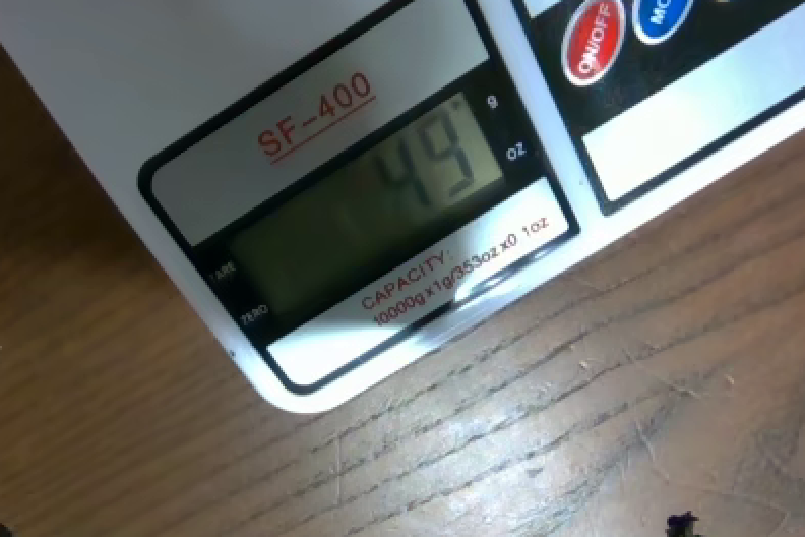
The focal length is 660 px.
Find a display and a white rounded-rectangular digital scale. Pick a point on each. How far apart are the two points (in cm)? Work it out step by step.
Display: pixel (391, 196), depth ~ 12.7 cm
White rounded-rectangular digital scale: pixel (373, 143), depth ~ 12.2 cm
Gap across the image ~ 1.0 cm
Depth gap = 12.7 - 12.2 = 0.5 cm
Straight-line distance = sqrt(gap across the image**2 + depth gap**2) = sqrt(1.0**2 + 0.5**2) = 1.1 cm
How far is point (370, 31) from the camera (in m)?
0.115
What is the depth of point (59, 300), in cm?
14.7
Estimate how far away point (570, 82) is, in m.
0.122
